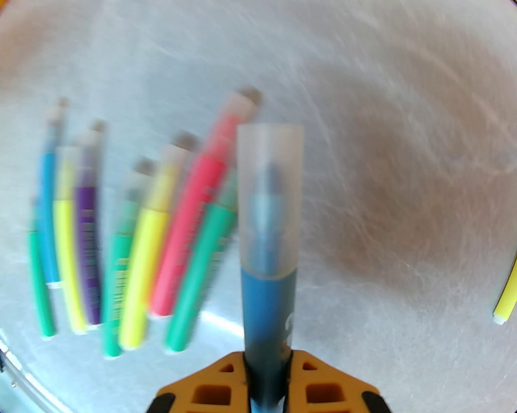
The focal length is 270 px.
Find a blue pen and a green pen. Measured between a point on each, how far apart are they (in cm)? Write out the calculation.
Blue pen: pixel (270, 157), depth ≈ 5.8 cm
Green pen: pixel (221, 213), depth ≈ 13.9 cm
Offset in the image plane ≈ 2.4 cm
Depth offset = 13.9 - 5.8 = 8.1 cm
Total distance = √(offset in the image plane² + depth offset²) = √(2.4² + 8.1²) = 8.4 cm
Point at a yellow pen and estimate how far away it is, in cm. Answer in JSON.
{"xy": [153, 217], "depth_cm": 13.9}
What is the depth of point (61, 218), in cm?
14.0
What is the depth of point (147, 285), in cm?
14.4
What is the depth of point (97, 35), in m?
0.137
